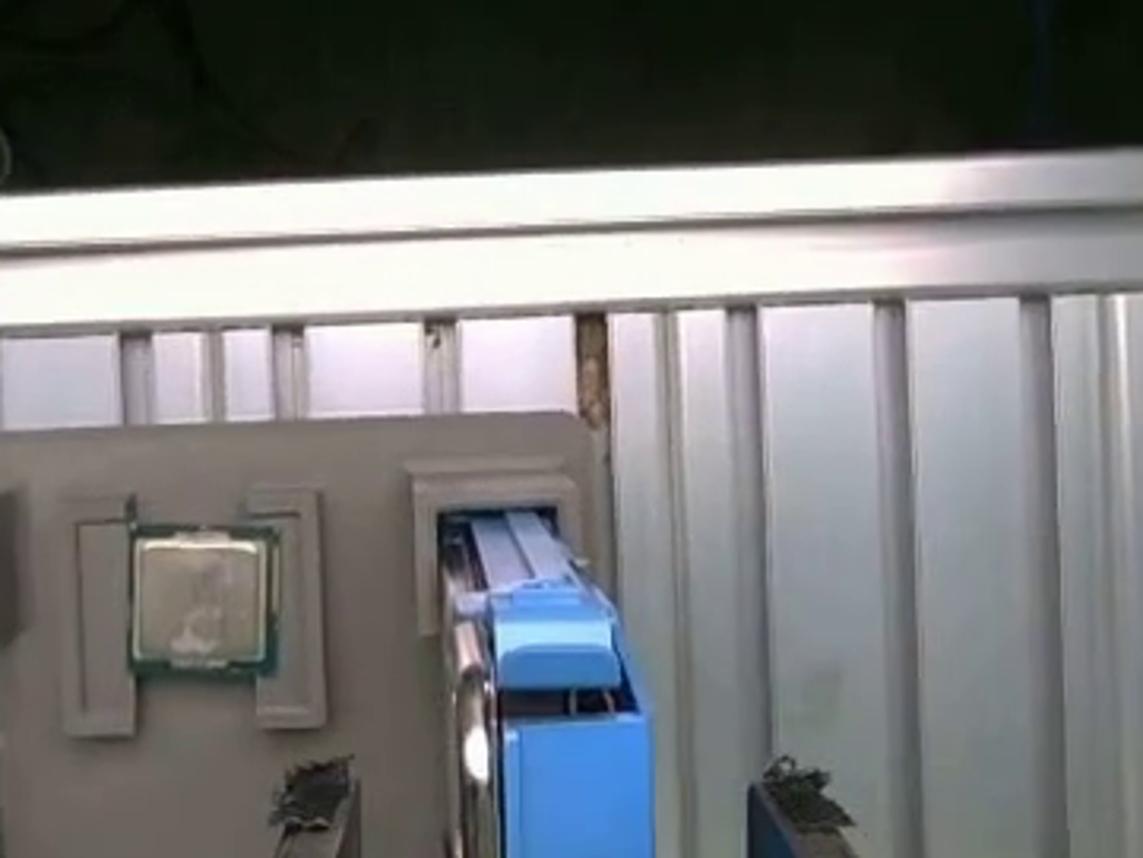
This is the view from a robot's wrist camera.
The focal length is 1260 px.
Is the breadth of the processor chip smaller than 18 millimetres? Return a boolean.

false

